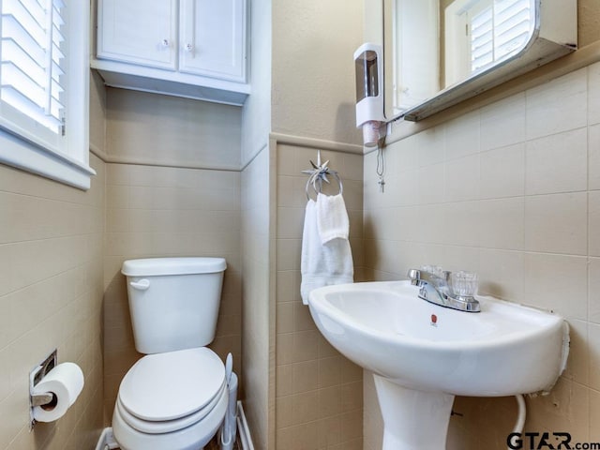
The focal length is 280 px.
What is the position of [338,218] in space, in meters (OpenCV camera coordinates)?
(0.14, -0.02, 1.00)

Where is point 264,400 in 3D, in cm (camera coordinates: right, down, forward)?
(-13, 66, 106)

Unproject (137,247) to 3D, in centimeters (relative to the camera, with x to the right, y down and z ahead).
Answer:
(-81, 12, 142)

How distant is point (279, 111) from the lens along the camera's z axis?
1050 millimetres

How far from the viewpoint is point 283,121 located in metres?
1.05

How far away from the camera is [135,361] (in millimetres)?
1412

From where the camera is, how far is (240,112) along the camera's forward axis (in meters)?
1.58

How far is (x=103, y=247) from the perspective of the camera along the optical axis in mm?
1353

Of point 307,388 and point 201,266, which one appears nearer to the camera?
point 307,388

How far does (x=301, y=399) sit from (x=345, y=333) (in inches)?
26.1

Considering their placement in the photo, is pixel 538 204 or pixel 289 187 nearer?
pixel 538 204

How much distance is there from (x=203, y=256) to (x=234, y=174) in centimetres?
48

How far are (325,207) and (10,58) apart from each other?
0.94 m

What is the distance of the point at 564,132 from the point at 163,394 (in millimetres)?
1344

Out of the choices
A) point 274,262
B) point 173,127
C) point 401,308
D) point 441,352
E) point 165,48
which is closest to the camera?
point 441,352

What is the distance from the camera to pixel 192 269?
51.4 inches

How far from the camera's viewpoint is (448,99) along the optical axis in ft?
2.57

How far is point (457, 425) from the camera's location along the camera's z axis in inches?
31.8

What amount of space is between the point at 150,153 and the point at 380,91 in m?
1.14

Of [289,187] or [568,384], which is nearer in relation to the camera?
[568,384]

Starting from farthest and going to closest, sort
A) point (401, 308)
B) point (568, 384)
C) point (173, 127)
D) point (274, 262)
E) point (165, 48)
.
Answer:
point (173, 127)
point (165, 48)
point (274, 262)
point (401, 308)
point (568, 384)

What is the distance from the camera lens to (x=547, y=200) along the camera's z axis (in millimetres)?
601

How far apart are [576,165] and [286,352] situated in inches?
38.6
